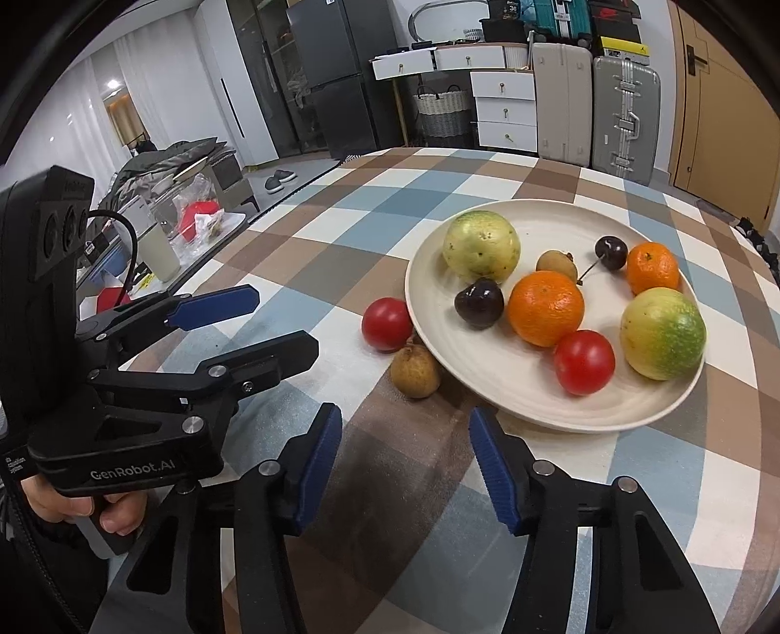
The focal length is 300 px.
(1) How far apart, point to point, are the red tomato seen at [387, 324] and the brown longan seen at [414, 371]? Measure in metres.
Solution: Approximately 0.037 m.
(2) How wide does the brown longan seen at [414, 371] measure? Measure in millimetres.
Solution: It measures about 30 mm.
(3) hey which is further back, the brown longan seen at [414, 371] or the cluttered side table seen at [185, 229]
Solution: The cluttered side table, by depth.
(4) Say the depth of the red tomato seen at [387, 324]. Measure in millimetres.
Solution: Roughly 178 mm.
